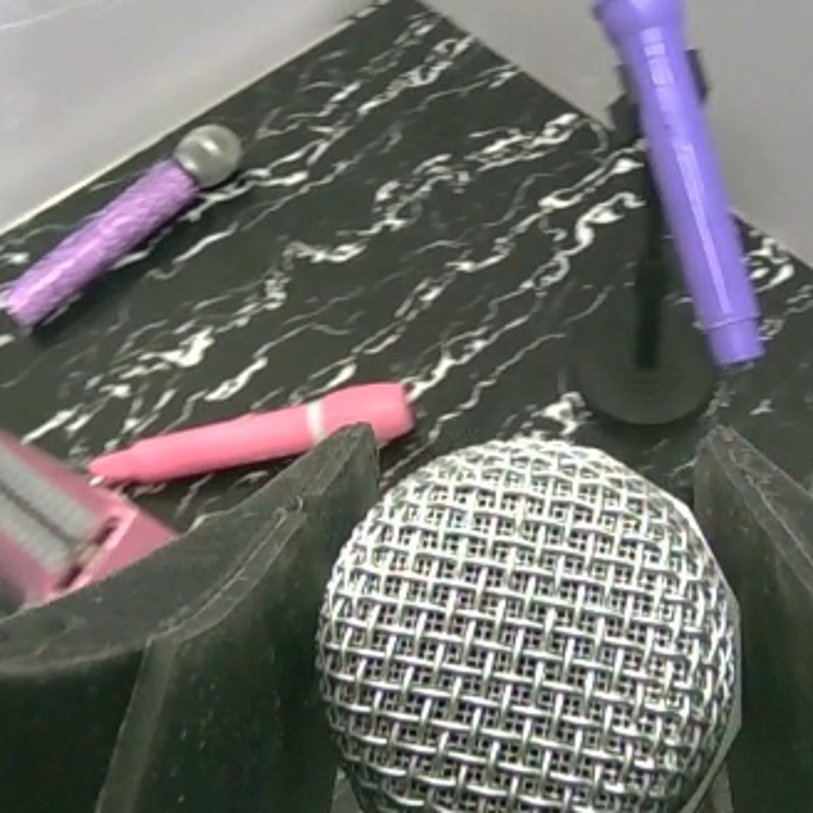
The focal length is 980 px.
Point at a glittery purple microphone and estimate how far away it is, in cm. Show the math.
Position in the image: (206, 159)
Opposite edges: (16, 319), (233, 134)
Size in the image = √((233 − 16)² + (319 − 134)²) = 285 px
Real size ≈ 23.9 cm
Depth = focal length × real size ÷ size in the image = 980 × 23.9 ÷ 285 = 82.2 cm
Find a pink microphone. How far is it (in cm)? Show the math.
Position in the image: (283, 432)
Opposite edges: (91, 462), (409, 407)
Size in the image = √((409 − 91)² + (462 − 407)²) = 323 px
Real size ≈ 23.7 cm
Depth = focal length × real size ÷ size in the image = 980 × 23.7 ÷ 323 = 71.9 cm
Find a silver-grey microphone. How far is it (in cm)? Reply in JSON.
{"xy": [531, 613], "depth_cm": 10.0}
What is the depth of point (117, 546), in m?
0.625
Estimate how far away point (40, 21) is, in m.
0.840
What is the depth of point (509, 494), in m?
0.114
